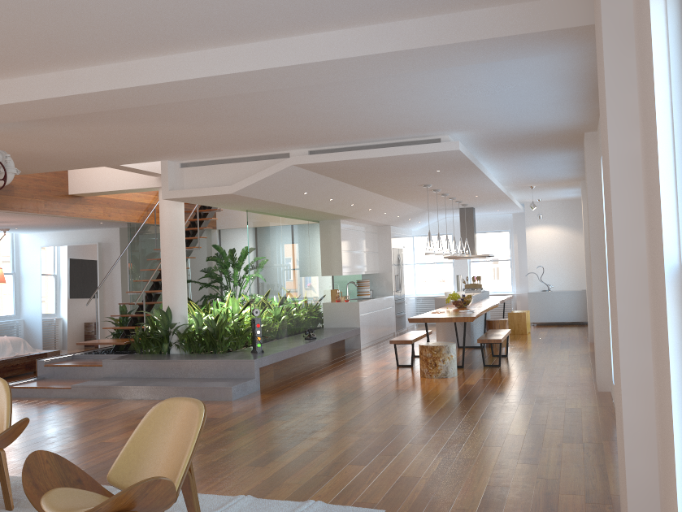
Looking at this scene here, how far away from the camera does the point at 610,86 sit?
9.94 feet

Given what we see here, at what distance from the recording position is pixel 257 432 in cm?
623

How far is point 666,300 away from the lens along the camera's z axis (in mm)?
2399

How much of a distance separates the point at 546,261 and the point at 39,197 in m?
10.8

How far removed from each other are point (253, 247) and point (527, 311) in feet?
21.1

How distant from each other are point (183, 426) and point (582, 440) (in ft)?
10.6

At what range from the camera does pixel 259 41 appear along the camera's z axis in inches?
174

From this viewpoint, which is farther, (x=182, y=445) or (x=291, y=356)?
(x=291, y=356)

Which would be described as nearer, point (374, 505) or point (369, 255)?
point (374, 505)

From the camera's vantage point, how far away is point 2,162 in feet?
19.7

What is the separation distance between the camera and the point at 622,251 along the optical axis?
3.01 meters

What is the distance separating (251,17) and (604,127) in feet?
6.55

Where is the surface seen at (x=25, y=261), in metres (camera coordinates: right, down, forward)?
(-6.18, 0.10, 14.17)

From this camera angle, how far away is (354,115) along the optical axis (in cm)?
626

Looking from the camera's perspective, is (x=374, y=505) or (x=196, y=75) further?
(x=196, y=75)

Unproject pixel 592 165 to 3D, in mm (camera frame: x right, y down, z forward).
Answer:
(2635, -948, 7511)

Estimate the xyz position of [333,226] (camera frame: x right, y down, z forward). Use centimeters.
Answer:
(-13, -52, 1271)

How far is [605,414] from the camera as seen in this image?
20.8 ft

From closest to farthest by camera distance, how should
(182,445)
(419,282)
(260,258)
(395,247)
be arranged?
(182,445) → (260,258) → (395,247) → (419,282)

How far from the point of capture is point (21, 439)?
638cm

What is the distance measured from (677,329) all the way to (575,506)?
2.00m

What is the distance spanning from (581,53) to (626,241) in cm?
210

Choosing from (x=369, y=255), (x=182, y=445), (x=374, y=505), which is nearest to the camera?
(x=182, y=445)
